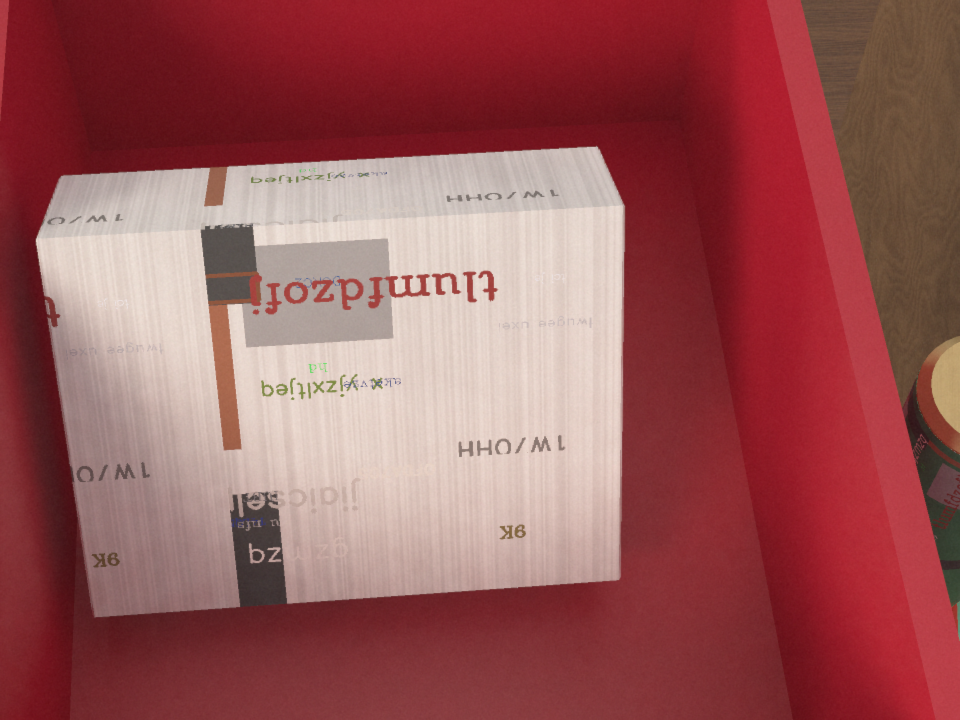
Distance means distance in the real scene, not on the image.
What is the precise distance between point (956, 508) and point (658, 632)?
0.438ft

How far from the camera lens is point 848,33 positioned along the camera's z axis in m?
2.05

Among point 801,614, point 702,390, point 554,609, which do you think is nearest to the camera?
point 801,614

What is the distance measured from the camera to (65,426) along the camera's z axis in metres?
0.61

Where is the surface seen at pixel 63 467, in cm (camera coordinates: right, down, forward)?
(-16.3, 4.2, 68.1)

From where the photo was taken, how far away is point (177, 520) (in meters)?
0.63

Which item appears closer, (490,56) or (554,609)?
(554,609)

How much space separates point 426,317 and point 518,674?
0.16 metres

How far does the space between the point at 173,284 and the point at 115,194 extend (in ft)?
0.16

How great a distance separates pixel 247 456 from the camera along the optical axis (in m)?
0.62

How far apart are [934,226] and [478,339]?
2.714 feet

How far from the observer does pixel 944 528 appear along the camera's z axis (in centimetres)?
62.6

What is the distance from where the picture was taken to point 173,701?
66.5 centimetres

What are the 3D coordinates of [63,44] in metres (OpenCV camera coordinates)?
(-0.178, -0.135, 0.743)

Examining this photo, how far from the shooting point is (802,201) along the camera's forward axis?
1.984ft

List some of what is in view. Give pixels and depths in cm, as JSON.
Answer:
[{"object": "box", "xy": [340, 377], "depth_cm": 61.3}]

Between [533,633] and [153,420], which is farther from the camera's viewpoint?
[533,633]

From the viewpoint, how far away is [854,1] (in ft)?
6.83
